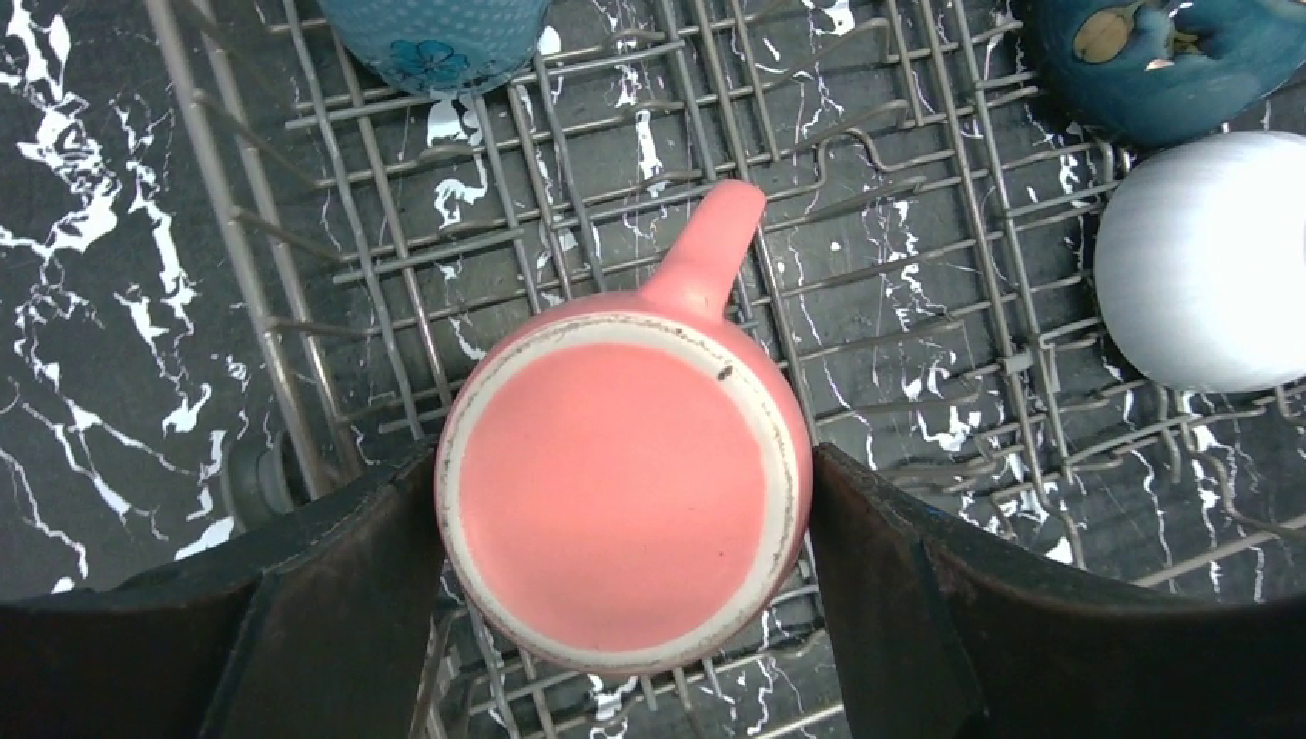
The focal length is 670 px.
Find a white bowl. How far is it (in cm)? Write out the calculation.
Position in the image: (1198, 262)
Endpoints: (1199, 140), (1199, 390)
Apparent size = 390 - 140 = 250 px
Actual size ~ 10.7 cm
Distance from the camera = focal length * actual size / apparent size = 670 * 10.7 / 250 = 28.7 cm
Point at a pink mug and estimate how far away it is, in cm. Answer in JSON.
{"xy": [622, 458], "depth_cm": 10.4}
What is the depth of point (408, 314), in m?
0.261
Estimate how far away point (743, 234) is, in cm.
13.9
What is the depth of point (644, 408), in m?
0.104
